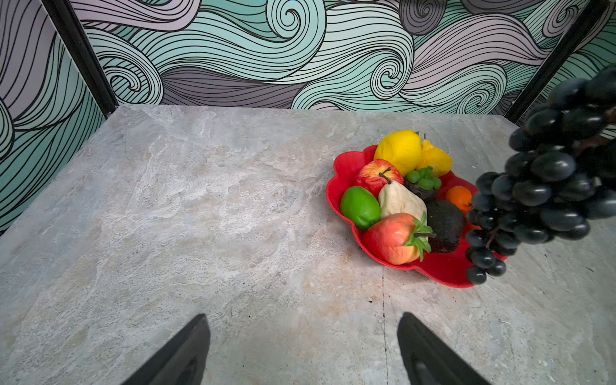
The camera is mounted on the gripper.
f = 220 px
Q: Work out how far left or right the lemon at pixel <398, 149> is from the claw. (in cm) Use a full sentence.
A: To line the gripper up with the lemon at pixel <398, 149>, it needs to move 15.8 centimetres right.
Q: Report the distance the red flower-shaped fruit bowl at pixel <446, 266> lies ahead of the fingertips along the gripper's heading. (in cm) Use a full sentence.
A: In the pointing direction, the distance still to close between the jaws and the red flower-shaped fruit bowl at pixel <446, 266> is 14.4 centimetres.
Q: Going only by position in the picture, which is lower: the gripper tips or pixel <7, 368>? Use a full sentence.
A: Pixel <7, 368> is lower in the picture.
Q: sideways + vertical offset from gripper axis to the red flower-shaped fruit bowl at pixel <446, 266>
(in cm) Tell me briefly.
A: It's 18.3 centimetres right and 10.7 centimetres down.
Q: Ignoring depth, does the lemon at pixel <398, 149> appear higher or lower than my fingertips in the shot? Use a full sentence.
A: The lemon at pixel <398, 149> is higher in the shot.
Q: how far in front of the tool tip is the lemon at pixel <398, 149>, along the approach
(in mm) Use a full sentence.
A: The gripper's remaining advance to be level with the lemon at pixel <398, 149> is 280 millimetres.
